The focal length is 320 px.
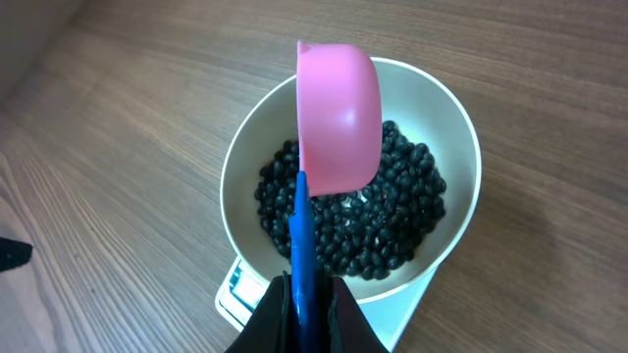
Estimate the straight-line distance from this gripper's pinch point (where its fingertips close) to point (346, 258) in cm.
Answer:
13.6

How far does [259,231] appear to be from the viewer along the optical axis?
23.6 cm

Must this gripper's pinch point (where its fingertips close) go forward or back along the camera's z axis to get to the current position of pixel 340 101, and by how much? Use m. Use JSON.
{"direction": "forward", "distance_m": 0.030}

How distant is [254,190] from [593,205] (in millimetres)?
252

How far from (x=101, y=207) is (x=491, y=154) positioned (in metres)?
0.46

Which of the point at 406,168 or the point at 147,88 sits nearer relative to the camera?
the point at 406,168

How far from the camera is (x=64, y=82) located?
573 millimetres

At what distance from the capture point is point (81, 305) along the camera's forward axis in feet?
1.21

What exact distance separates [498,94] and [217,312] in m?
0.33

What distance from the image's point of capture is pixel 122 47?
1.792 feet

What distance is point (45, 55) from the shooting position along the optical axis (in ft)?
2.11

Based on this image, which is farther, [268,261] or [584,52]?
[584,52]

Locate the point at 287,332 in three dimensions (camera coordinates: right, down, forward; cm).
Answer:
(-0.5, 3.7, 7.4)

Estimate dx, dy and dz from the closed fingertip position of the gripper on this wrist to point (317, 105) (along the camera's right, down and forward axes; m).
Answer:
(0.003, -0.063, 0.031)

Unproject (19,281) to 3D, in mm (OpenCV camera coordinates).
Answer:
(-390, 142, 422)

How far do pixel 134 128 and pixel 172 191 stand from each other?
139 millimetres

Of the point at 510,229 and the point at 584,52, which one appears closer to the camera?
the point at 510,229

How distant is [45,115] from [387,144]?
0.61 m

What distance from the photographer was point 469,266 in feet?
0.80

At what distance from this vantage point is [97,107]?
0.51 metres

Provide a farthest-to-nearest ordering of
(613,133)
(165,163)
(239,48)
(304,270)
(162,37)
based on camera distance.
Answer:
(162,37) > (239,48) > (165,163) > (613,133) > (304,270)

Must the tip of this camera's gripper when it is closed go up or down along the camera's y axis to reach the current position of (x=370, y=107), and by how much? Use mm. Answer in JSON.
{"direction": "up", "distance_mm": 62}

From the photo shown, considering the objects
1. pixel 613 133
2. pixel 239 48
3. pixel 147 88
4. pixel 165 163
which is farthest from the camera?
pixel 147 88

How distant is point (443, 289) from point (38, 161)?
2.018 ft

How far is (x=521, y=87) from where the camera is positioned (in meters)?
0.28

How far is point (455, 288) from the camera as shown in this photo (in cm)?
24.1

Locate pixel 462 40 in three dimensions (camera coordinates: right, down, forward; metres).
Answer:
(0.153, -0.136, 0.317)
